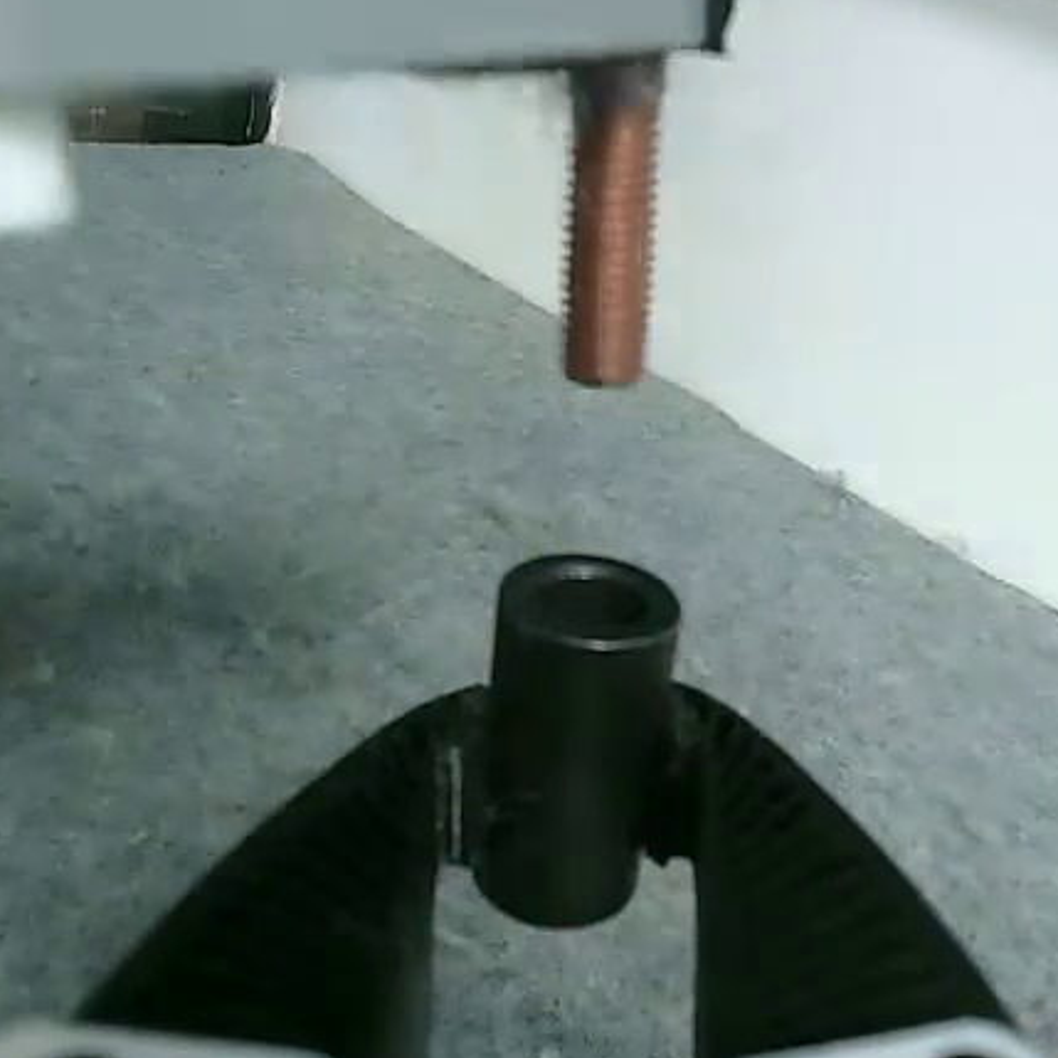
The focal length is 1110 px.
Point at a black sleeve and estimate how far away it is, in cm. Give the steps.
Pixel: (580, 736)
Edges: (529, 922), (613, 559)
Size in pixels = sqrt((613 - 529)^2 + (922 - 559)^2) = 373 px
True size ≈ 4.0 cm
Depth = focal length * true size / size in pixels = 1110 * 4.0 / 373 = 11.9 cm
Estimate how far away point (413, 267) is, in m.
0.600
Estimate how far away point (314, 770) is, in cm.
28.4
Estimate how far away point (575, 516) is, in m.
0.427
